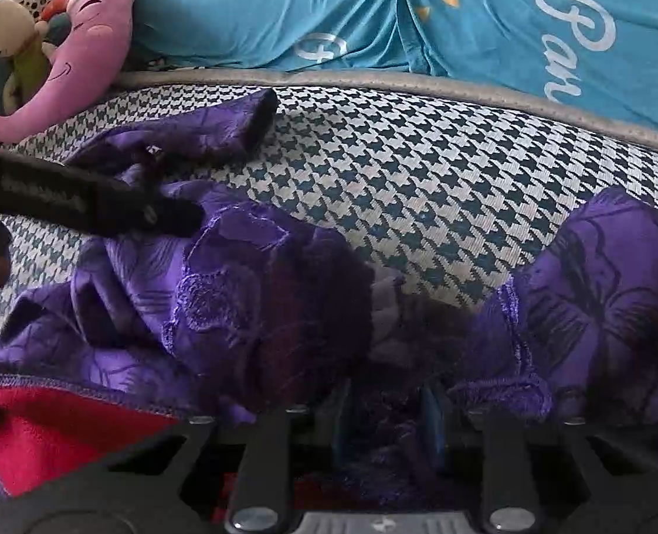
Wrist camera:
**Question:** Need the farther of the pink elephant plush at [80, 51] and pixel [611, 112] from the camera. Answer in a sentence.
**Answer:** Out of the pink elephant plush at [80, 51] and pixel [611, 112], the one further from the camera is the pink elephant plush at [80, 51].

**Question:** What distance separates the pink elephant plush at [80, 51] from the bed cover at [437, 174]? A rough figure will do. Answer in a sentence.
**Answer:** In the real scene, the pink elephant plush at [80, 51] and the bed cover at [437, 174] are separated by 55 cm, point to point.

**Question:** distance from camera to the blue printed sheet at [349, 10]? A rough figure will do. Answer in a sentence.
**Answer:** The camera sees the blue printed sheet at [349, 10] at a depth of 45 cm.

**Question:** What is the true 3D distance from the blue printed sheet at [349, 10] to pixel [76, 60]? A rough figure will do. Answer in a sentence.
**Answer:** The actual distance between the blue printed sheet at [349, 10] and pixel [76, 60] is close to 40 cm.

